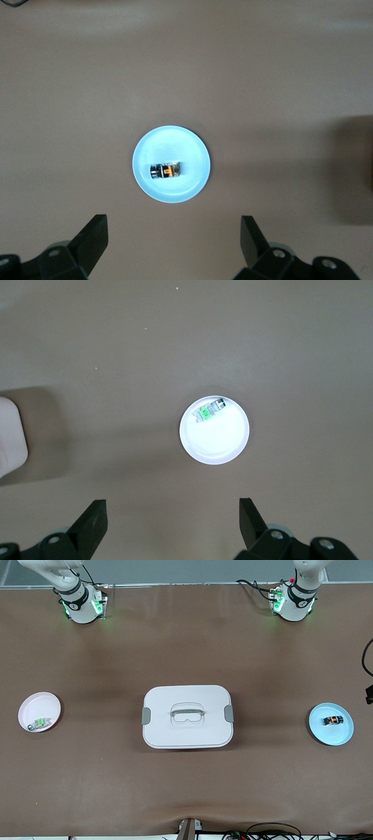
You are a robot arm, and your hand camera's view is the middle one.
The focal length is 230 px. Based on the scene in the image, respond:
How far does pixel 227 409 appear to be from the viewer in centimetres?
60.5

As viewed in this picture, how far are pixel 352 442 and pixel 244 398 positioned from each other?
32.8 centimetres

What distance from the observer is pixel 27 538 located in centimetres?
65.1

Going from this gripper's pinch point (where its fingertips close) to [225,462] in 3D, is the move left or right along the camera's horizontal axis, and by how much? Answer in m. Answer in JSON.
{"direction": "right", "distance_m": 0.116}

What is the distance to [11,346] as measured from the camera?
0.588 metres

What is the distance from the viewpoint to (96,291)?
572mm

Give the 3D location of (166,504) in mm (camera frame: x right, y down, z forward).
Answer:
(-59, 238, 640)

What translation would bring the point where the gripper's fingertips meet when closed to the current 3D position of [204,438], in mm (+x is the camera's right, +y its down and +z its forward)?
(57, -12, 452)

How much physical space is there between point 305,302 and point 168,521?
27.45 inches

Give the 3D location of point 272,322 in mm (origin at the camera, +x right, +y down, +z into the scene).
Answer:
(220, -254, 581)

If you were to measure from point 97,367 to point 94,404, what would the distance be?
0.099 metres

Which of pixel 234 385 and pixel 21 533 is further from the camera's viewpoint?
pixel 21 533

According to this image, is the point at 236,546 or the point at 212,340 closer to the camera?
the point at 212,340

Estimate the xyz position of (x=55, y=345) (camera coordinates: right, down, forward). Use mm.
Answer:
(-348, -198, 588)

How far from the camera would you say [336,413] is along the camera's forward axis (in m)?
0.608

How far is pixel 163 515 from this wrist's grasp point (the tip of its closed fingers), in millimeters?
528

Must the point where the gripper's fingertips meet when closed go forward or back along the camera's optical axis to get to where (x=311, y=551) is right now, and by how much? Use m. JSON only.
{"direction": "back", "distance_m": 0.067}

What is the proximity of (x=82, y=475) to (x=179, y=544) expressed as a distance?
0.342 m

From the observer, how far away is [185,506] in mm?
640

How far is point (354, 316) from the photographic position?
57.9 cm

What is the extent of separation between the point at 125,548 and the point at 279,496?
0.471 metres

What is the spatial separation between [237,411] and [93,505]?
507 mm

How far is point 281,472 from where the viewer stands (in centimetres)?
62.8

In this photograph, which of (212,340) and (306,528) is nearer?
(212,340)

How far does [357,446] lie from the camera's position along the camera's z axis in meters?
0.619
